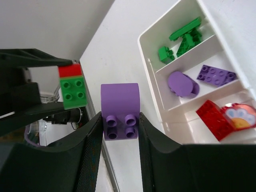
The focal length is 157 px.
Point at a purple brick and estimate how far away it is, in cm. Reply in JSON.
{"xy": [119, 110], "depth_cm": 12.9}
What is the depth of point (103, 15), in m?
0.705
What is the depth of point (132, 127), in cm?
13.9
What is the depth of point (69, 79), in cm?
20.6
